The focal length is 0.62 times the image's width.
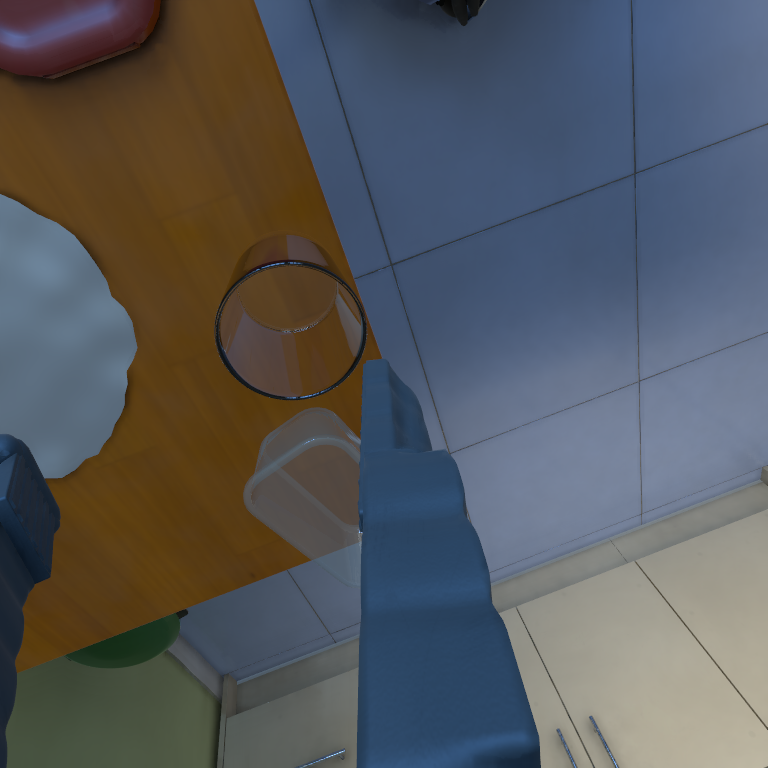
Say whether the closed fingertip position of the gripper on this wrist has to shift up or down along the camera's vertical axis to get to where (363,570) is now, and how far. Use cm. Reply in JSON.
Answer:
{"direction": "down", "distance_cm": 2.5}

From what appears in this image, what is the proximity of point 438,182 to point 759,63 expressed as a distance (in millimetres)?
748

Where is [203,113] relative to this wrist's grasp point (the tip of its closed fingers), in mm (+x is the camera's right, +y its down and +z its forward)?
(-97, -162, 87)

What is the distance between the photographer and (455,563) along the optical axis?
8.4cm

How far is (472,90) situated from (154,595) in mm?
1021

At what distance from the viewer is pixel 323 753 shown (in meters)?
1.454

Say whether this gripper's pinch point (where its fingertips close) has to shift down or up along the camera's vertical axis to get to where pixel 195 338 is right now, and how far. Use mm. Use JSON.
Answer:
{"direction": "up", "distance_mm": 39}

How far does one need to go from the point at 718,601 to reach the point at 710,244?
1.043 meters

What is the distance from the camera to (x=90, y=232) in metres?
0.299

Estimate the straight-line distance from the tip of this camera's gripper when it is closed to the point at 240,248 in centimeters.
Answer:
18.2

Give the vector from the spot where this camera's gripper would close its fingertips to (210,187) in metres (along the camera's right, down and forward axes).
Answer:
(-0.100, -0.128, 0.106)

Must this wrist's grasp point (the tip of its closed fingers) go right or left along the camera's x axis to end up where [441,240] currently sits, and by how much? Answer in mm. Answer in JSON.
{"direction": "right", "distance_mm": 138}

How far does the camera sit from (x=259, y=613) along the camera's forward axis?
1.628m

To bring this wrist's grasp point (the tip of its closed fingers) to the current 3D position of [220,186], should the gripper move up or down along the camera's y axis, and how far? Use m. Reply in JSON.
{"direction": "up", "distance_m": 0.128}

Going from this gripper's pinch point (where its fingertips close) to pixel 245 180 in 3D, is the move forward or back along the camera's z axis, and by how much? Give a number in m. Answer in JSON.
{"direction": "forward", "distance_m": 0.108}

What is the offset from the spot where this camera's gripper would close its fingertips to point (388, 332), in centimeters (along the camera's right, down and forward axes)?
(1.7, -13.5, 101.6)

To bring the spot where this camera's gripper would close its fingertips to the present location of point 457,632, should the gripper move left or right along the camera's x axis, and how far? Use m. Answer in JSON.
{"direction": "right", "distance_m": 0.017}

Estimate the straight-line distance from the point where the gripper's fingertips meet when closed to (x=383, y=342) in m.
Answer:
1.033

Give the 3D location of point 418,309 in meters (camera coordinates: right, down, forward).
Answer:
(0.084, -0.182, 1.196)

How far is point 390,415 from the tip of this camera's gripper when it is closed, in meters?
0.052
